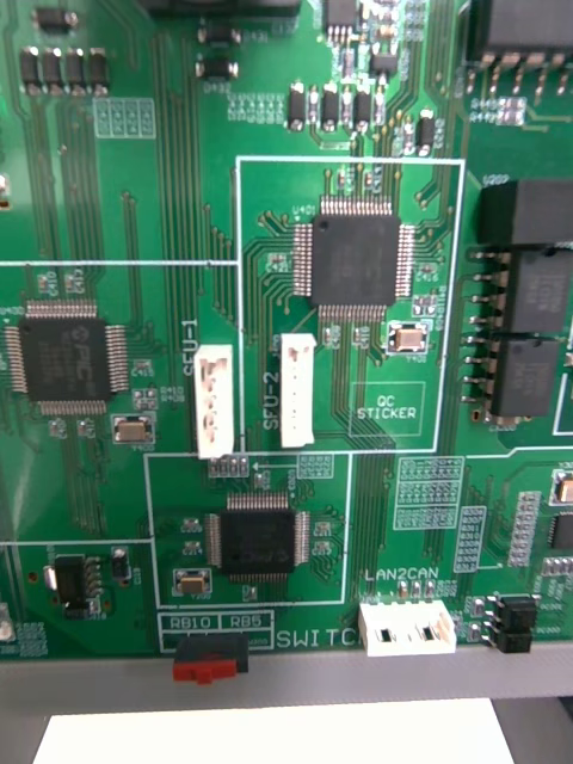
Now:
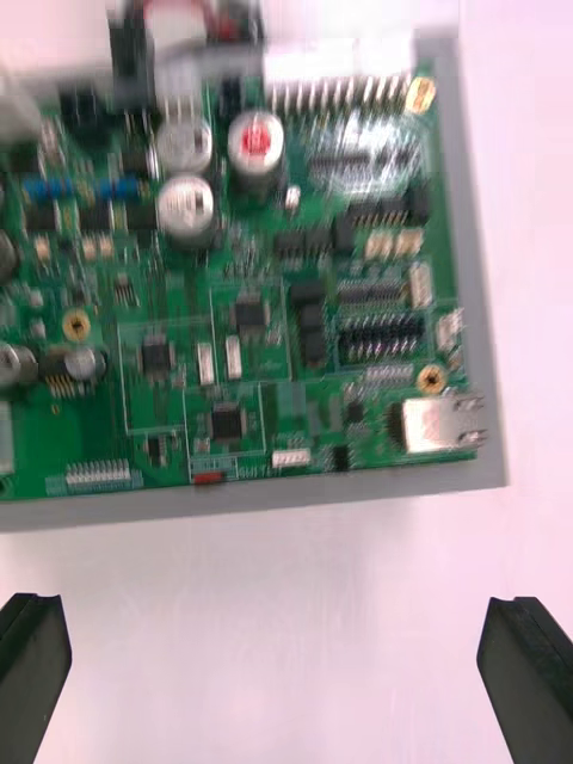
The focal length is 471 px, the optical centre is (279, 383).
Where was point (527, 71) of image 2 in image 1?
out of view
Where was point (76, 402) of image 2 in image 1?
out of view
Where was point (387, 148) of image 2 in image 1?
out of view
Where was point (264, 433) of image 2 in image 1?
[347, 567]
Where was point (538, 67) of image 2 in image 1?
out of view
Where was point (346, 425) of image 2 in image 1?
[540, 557]
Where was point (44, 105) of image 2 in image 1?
out of view
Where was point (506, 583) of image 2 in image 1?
hidden
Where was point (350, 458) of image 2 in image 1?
[531, 625]
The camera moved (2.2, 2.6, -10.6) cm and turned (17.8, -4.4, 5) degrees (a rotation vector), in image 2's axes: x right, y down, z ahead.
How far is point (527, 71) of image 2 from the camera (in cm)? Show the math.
In image 1: out of view, so can't triangulate
Estimated depth: about 31.1 cm
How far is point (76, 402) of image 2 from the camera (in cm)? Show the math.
In image 1: out of view, so can't triangulate
Estimated depth: about 16.1 cm
